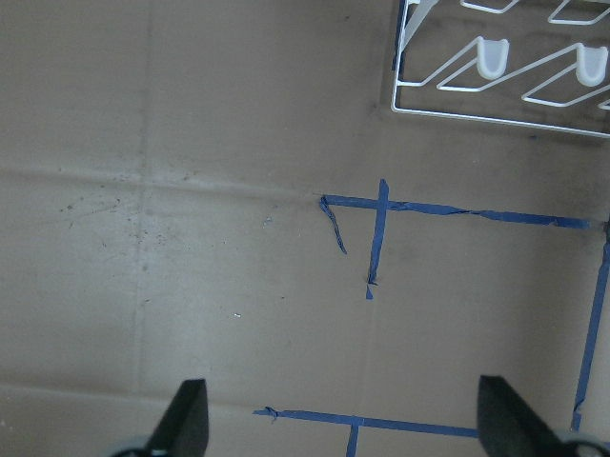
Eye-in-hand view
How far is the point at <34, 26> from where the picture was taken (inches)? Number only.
17.6
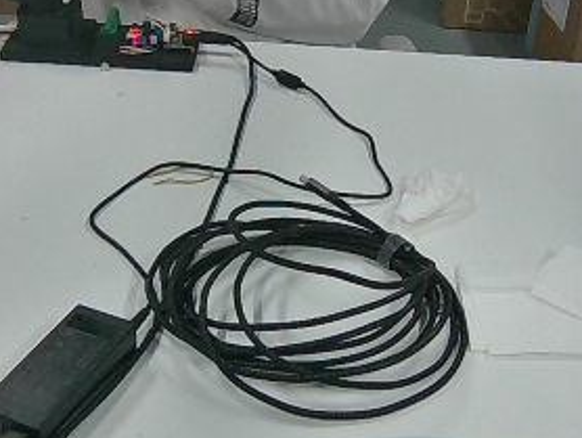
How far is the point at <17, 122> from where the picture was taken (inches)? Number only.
35.6
